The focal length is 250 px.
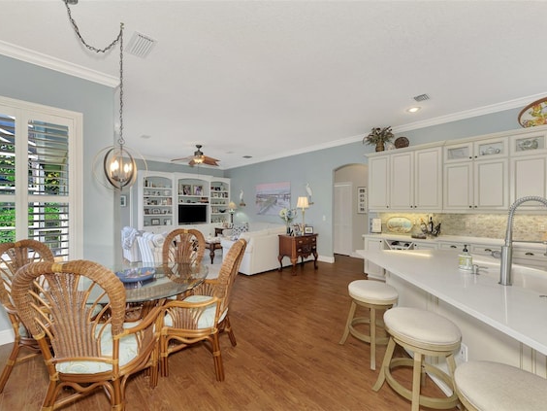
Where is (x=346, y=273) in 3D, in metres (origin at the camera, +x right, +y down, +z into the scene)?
(1.50, 1.41, 5.22)

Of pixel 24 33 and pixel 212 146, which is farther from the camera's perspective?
pixel 212 146

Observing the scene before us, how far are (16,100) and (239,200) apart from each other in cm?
673

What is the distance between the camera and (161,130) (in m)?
4.87

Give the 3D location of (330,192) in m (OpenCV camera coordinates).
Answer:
(1.36, -0.31, 6.12)

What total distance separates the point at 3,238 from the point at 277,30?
319cm

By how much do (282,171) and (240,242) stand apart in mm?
5462

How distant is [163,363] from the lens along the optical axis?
1.90m

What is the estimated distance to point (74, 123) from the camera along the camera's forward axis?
258cm

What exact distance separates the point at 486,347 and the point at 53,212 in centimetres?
384

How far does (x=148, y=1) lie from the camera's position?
176 cm

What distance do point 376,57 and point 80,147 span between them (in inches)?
131

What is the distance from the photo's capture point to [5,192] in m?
2.21

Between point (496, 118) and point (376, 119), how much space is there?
5.41ft

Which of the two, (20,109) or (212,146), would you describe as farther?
(212,146)

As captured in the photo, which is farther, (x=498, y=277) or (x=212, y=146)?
(x=212, y=146)

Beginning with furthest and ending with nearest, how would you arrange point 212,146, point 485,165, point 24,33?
point 212,146 → point 485,165 → point 24,33

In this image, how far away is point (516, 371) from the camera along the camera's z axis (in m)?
1.13

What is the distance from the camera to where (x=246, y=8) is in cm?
186

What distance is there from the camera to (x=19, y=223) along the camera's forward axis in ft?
7.45

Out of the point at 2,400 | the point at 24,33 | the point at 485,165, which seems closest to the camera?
the point at 2,400

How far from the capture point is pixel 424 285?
162 cm

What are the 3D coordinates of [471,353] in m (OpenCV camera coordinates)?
(1.31, 0.98, 1.71)
